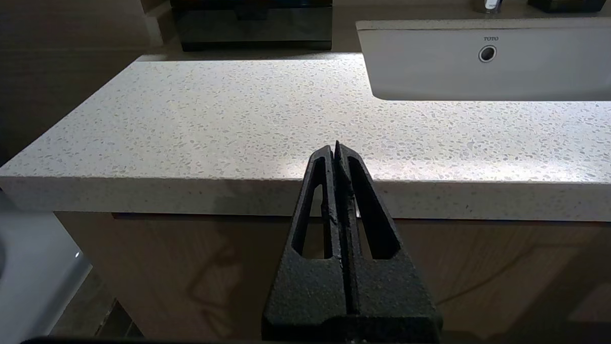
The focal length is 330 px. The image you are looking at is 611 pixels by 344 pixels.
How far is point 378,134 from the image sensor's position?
0.972ft

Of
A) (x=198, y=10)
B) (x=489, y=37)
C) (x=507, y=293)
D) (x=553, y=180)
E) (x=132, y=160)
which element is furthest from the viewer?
(x=489, y=37)

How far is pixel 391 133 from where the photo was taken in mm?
297

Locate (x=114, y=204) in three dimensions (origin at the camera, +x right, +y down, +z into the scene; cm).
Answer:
(-16.3, 2.8, 28.2)

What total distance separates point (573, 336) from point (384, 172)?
1.268 feet

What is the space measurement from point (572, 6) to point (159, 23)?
700 mm

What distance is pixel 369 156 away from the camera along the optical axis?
272 mm

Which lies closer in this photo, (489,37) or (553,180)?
(553,180)

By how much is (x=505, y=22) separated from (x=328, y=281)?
662 mm

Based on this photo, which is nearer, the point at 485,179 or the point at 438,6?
the point at 485,179

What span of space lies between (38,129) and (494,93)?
0.87m

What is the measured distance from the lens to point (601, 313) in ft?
1.24

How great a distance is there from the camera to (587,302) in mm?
362

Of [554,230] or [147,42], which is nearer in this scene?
[554,230]

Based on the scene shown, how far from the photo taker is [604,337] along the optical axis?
415 millimetres

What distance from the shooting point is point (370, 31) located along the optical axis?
58.5 cm

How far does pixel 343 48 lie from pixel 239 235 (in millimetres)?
313

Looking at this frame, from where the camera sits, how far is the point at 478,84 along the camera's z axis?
62.6cm

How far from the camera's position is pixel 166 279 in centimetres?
36.2

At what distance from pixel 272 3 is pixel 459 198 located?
0.34m

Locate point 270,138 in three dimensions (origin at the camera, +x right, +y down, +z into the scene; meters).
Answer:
(-0.031, -0.029, 0.297)

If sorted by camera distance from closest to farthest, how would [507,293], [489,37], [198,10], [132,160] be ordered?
1. [132,160]
2. [507,293]
3. [198,10]
4. [489,37]

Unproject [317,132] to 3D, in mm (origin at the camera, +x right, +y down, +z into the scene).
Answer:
(11, -35, 301)
